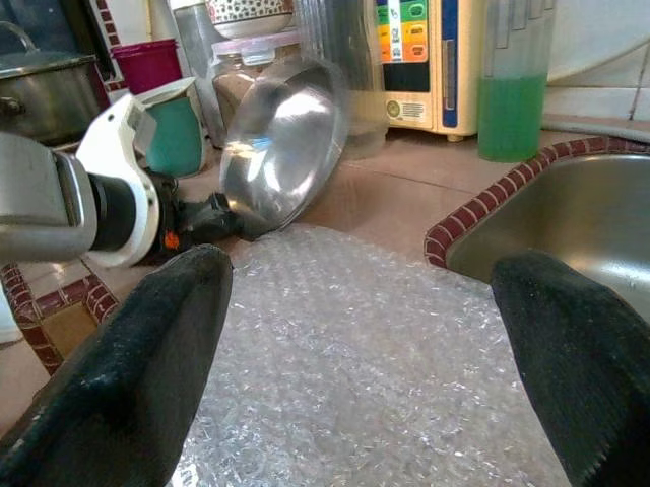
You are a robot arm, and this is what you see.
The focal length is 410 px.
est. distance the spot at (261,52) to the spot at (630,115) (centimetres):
43.9
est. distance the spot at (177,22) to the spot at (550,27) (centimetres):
46.3
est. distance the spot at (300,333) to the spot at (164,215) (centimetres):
12.8
